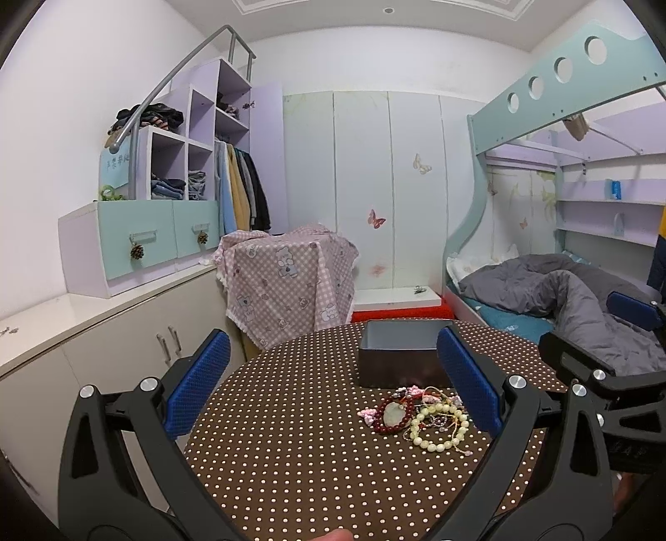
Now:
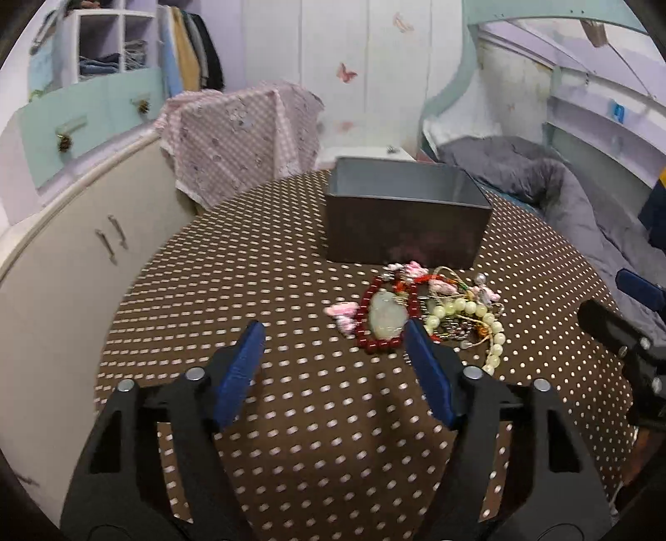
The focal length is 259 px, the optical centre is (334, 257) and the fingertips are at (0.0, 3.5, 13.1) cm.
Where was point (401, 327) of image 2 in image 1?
[401, 420]
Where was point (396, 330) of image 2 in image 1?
[398, 422]
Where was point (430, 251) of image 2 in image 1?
[426, 379]
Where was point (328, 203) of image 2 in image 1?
[360, 353]
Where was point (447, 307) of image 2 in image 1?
[430, 409]
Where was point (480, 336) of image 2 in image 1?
[451, 423]
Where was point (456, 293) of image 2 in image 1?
[438, 401]
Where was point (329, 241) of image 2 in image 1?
[360, 375]
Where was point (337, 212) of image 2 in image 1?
[366, 358]
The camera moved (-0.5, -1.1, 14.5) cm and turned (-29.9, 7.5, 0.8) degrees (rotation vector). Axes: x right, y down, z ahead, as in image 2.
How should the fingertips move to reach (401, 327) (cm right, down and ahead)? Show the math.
Same point in image 1: (401, 420)
Lens distortion: too large to triangulate
Depth by eye ~ 16.6 cm
Right of the camera ~ 4.5 cm
Down from the camera ~ 4.7 cm
Offset = (right, down, depth) - fingertips = (4.5, 4.7, 16.6) - (0.0, 3.5, 13.1) = (4.5, 1.2, 3.5) cm
Between the fingers? no
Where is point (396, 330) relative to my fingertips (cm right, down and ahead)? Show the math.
Same point in image 1: (398, 422)
Lens distortion: too large to triangulate
Depth by eye ~ 16.4 cm
Right of the camera ~ 4.1 cm
Down from the camera ~ 4.9 cm
Offset = (right, down, depth) - fingertips = (4.1, 4.9, 16.4) - (0.0, 3.5, 13.1) = (4.1, 1.4, 3.3) cm
Between the fingers? no
